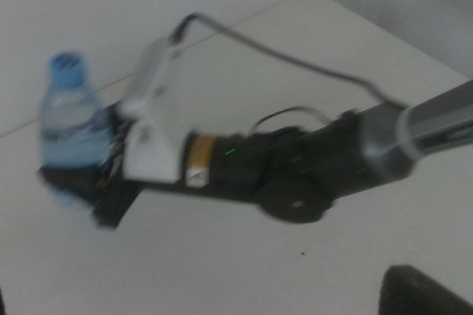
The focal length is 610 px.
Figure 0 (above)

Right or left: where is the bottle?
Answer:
left
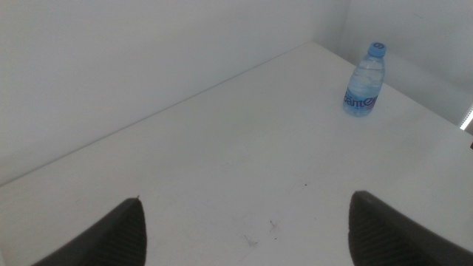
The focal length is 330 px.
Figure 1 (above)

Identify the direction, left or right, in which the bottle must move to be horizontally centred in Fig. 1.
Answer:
left
